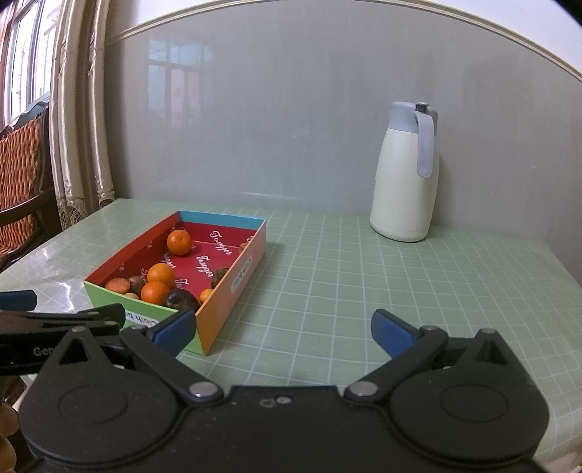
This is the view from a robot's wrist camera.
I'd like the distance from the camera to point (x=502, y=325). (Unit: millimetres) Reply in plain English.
Approximately 264 mm.
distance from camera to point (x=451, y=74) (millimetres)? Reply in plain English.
About 403 mm from the camera.
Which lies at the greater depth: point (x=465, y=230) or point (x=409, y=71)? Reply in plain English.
Probably point (x=465, y=230).
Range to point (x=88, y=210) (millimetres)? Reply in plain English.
Depth: 660 mm.
